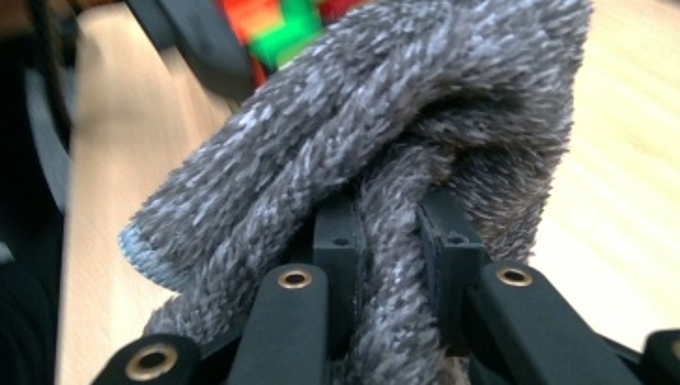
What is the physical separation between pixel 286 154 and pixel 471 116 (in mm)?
37

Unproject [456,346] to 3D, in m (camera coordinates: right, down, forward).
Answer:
(0.021, 0.028, 0.073)

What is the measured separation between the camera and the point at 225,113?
29.5cm

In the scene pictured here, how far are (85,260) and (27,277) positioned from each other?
0.11 m

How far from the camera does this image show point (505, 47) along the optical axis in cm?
7.3

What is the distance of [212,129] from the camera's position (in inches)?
11.14

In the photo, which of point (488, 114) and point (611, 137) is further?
point (611, 137)

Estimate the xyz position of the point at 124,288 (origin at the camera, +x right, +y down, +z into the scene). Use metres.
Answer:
(-0.106, 0.047, 0.201)

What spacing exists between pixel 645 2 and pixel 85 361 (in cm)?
57.8

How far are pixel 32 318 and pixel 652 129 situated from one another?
1.425 ft

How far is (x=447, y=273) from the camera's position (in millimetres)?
72

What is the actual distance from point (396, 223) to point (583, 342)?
0.04m

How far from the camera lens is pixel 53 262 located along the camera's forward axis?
295mm

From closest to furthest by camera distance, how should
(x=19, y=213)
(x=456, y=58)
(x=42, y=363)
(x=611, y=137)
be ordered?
(x=456, y=58) < (x=42, y=363) < (x=611, y=137) < (x=19, y=213)

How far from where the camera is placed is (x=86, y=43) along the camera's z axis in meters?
0.36

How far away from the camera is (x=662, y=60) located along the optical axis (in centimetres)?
34.7

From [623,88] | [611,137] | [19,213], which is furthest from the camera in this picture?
[19,213]

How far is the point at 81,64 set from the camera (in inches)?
13.40

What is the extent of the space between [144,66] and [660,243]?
384 mm

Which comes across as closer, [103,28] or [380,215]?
[380,215]

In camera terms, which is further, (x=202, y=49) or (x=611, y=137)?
(x=611, y=137)

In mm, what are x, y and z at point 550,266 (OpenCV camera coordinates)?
(109, 38, 209)

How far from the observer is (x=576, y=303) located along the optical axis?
0.19 m
